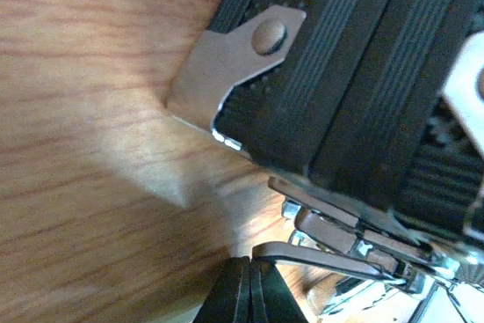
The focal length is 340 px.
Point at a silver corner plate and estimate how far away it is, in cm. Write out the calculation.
Position in the image: (223, 60)
Edge pixels: (177, 116), (282, 6)
Span in the image = √((282 - 177)² + (116 - 6)²) = 152 px
Actual span ≈ 2.5 cm
Depth = focal length × actual span / span in the image = 340 × 2.5 / 152 = 5.6 cm
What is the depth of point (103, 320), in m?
0.066
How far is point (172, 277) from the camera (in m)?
0.077
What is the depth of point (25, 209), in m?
0.048
